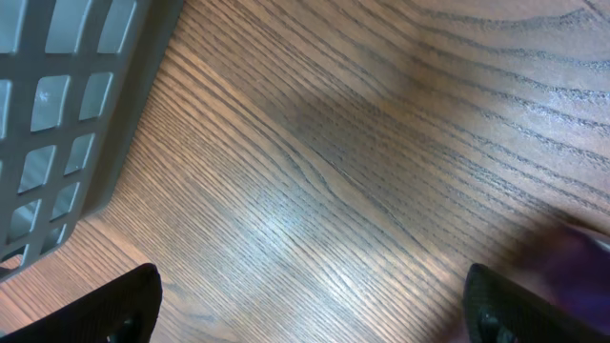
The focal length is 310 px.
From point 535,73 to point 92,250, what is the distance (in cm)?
33.6

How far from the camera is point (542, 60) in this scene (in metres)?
0.13

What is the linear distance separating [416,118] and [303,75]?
6.3 cm

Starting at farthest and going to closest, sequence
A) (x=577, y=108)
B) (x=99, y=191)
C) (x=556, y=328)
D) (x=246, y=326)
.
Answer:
1. (x=246, y=326)
2. (x=99, y=191)
3. (x=577, y=108)
4. (x=556, y=328)

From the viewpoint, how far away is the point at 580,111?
0.439 ft

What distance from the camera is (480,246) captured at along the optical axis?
16.3 cm

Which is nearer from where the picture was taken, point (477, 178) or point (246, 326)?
point (477, 178)

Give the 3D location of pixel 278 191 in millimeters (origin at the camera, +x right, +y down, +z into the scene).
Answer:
(-17, 12, 193)

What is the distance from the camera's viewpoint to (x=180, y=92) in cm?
19.5

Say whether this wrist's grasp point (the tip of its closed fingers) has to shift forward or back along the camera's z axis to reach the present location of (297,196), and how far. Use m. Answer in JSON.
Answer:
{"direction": "forward", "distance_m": 0.095}

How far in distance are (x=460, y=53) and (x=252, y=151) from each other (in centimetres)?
12.3

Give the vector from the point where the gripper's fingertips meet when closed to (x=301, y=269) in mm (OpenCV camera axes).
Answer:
(-2, 30, 109)

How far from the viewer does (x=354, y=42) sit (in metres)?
0.15

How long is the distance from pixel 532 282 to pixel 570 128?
0.08 m

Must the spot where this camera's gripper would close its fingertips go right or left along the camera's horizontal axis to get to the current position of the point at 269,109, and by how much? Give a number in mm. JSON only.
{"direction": "left", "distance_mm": 20}

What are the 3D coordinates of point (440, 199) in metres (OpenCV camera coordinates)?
(0.071, 0.014, 0.163)

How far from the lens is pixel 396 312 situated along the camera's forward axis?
7.50 inches

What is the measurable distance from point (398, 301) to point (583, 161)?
119mm

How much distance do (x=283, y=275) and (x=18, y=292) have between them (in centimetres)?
32.3

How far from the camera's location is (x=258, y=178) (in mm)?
195

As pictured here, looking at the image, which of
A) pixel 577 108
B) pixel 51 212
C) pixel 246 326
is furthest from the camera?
pixel 246 326

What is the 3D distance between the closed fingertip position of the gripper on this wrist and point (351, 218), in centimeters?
9.2

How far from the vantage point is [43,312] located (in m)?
0.33

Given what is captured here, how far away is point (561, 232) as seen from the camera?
14.9 centimetres

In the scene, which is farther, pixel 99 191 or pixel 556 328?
pixel 99 191

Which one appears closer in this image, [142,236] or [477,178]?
[477,178]

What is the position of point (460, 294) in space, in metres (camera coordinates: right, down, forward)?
(0.088, 0.069, 0.174)
